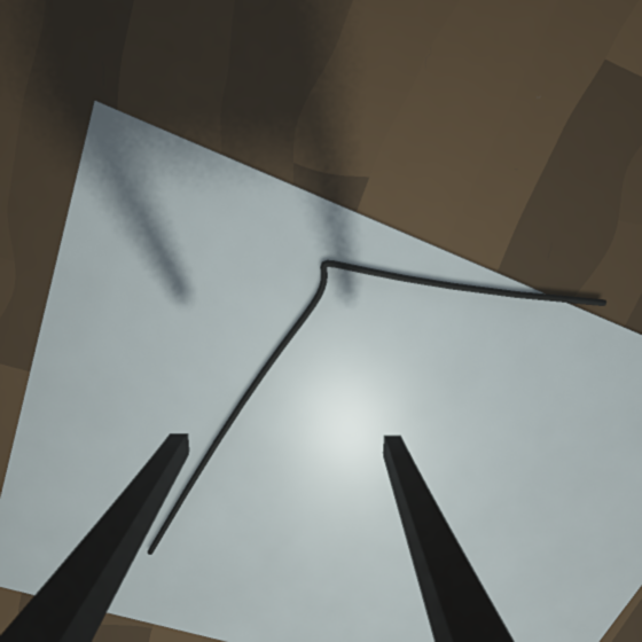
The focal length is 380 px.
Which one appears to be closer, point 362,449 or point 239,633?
point 362,449

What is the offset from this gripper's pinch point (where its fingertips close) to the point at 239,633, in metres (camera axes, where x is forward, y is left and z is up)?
(0.117, 0.044, -0.172)

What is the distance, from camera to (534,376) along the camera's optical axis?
0.23m

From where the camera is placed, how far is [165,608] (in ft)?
0.86

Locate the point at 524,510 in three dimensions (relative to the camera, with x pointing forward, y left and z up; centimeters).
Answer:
(25.4, -13.5, -12.6)

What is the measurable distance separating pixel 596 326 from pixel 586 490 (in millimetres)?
114

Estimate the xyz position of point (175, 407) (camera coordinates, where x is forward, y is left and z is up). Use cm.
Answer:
(22.3, 8.4, -5.0)

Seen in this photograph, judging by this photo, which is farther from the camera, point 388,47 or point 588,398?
point 588,398

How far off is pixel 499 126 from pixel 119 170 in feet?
0.63

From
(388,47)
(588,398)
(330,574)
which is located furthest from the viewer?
(330,574)

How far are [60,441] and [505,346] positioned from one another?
0.874 ft

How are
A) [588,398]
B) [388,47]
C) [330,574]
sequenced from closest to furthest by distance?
[388,47] → [588,398] → [330,574]

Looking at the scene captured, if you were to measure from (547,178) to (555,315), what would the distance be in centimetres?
7.6

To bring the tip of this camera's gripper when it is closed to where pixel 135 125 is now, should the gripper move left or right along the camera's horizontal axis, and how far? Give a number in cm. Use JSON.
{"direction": "left", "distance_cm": 7.5}

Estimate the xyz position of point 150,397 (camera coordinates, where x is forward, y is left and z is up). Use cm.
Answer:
(22.0, 9.8, -4.4)

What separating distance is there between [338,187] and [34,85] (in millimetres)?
150

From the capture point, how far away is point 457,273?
0.21 meters

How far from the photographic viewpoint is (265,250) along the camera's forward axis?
0.663 feet

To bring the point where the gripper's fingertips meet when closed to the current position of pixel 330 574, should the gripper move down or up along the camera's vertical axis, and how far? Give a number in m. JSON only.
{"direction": "down", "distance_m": 0.124}

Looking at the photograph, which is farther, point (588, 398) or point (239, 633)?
point (239, 633)

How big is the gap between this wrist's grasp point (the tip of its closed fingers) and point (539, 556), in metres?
0.23

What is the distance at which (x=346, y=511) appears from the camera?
0.25m

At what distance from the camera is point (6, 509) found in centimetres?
23.5

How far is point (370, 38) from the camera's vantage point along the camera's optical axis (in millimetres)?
181

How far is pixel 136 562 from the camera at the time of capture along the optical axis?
0.819 ft

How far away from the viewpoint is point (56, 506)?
9.29 inches
